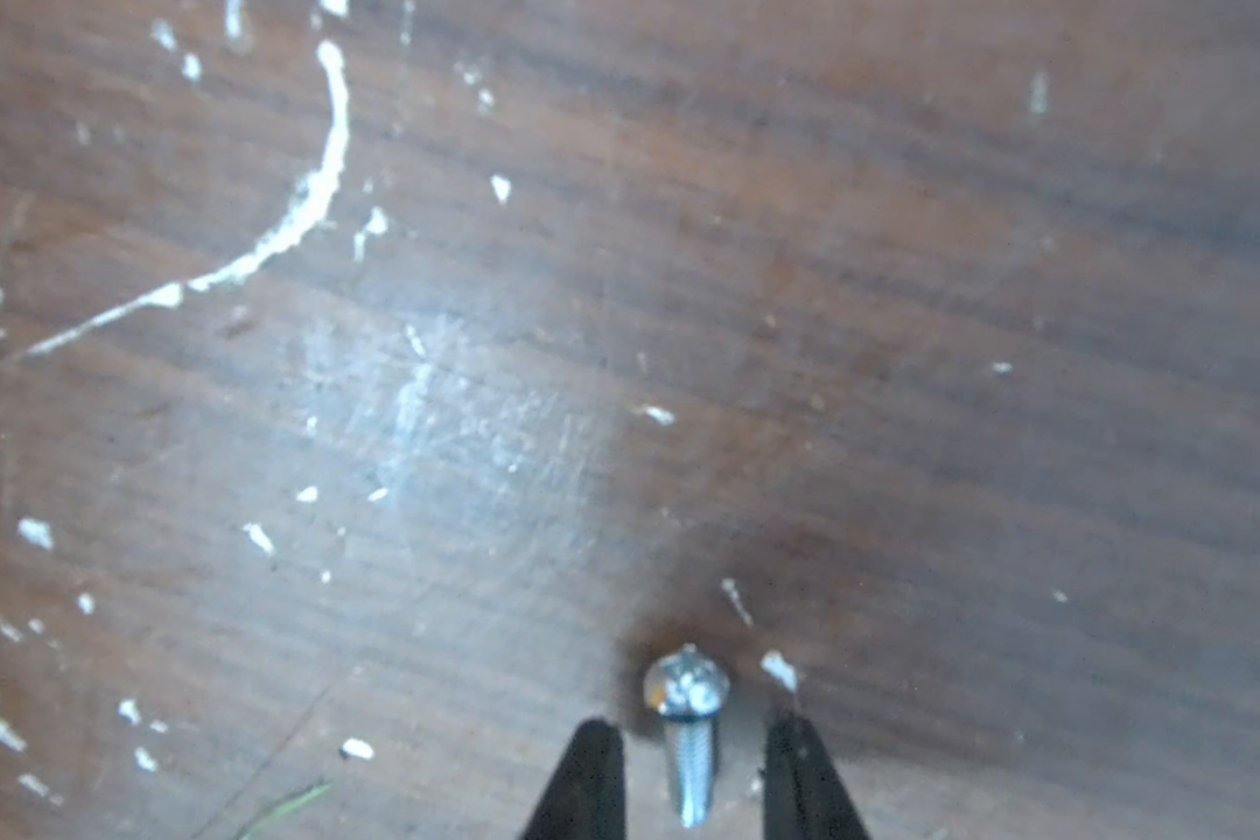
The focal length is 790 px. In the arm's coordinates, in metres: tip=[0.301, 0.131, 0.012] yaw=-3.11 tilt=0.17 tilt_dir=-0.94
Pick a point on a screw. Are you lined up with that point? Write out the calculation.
Screw: pixel (687, 740)
Going straight down, the gripper lands at: (687, 757)
Error right in the picture ≈ 0.000 m
Error up in the picture ≈ 0.003 m
Picture right, in the arm's axes = (cos(yaw), sin(yaw)) = (cos(-3.11), sin(-3.11)) = (-1.000, -0.032)
Picture up, in the arm's axes = (-sin(yaw), cos(yaw)) = (0.032, -1.000)
Move = error right * picture right + error up * picture up = 0.000 * (-1.000, -0.032) + 0.003 * (0.032, -1.000) = (0.000, -0.003) m
Target = tip + move = (0.301, 0.131) + (0.000, -0.003) = (0.301, 0.128) m
Distance to move = sqrt(0.000^2 + (-0.003)^2) = 0.003 m
Lined up (within 0.02 m)? 0.003 < 0.02, so yes
